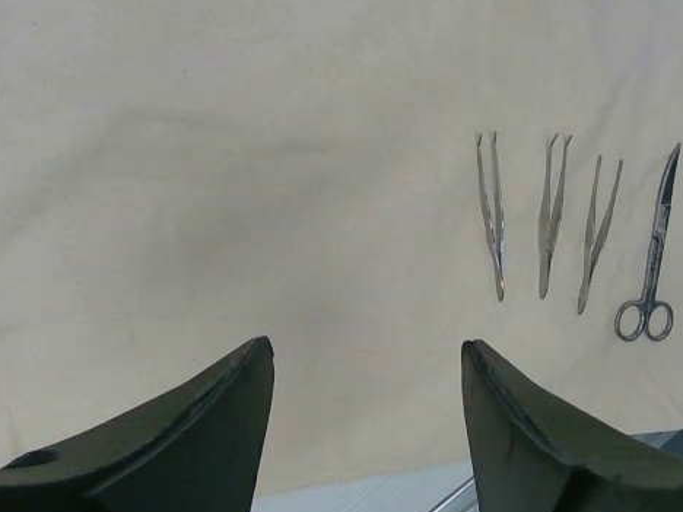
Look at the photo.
- How far left/right must the TCP travel to sit in line with the tweezers located at (548, 226)? (Unit: centimetres)
= 10.2 to the right
- In gripper-forward terms, how far away is the scissors located at (645, 305) from the tips? (Unit: centimetres) Digits only.
= 16.2
- Do you know how far the fingertips are from the thin metal instrument located at (593, 239)? (Unit: centimetres) Digits only.
= 26.6
- gripper pushed 41 centimetres where it points... still short of the tweezers located at (548, 226)? (Y/N)
= N
- distance left right from fingers to the scissors located at (645, 305)? (Unit: centimetres)
= 18.2 to the right
